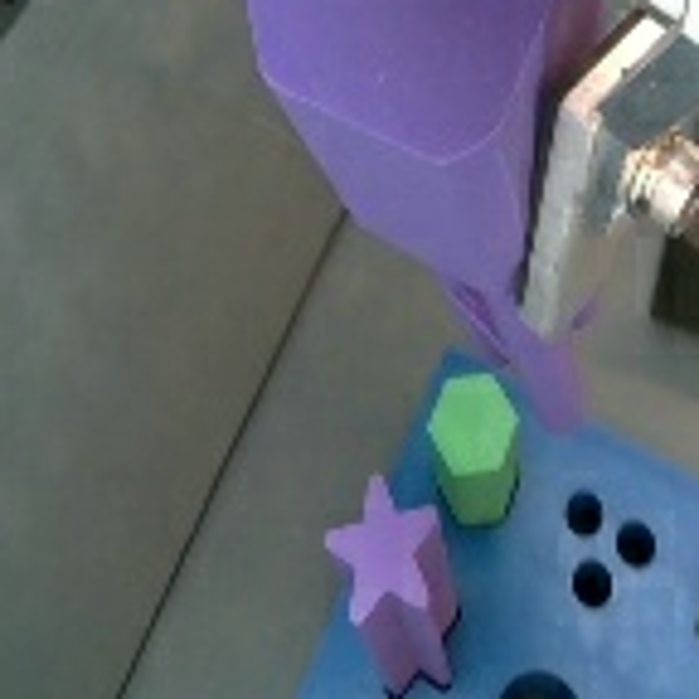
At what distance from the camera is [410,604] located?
0.278m

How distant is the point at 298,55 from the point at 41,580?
14.01 inches

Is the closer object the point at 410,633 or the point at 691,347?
the point at 410,633

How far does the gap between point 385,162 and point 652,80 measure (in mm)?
42

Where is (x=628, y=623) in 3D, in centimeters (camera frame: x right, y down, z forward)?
(13.1, 9.6, 35.1)

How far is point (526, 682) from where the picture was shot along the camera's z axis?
0.364m

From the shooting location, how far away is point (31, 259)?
418mm

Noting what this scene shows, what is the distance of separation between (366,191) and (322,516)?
330 millimetres

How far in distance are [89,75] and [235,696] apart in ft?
0.904

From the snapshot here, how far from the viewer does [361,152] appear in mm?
123

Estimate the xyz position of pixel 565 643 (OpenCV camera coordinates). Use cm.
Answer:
(10.1, 10.3, 35.4)

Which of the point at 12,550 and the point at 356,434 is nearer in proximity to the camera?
the point at 12,550

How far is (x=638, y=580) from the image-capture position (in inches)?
14.06

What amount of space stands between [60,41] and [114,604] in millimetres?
239

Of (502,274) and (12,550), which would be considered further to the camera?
(12,550)

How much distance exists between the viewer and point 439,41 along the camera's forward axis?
0.372 feet

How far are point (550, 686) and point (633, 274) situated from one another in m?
0.208

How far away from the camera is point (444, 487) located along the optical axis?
0.372 metres

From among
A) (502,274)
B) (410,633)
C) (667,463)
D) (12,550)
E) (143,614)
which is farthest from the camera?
(143,614)

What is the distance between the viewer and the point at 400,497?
39.7 centimetres

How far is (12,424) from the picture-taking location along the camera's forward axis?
0.410 meters

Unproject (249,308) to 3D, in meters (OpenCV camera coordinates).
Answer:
(-0.062, -0.020, 0.486)

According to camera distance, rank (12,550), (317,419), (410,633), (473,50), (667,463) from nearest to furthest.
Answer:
(473,50) → (410,633) → (667,463) → (12,550) → (317,419)
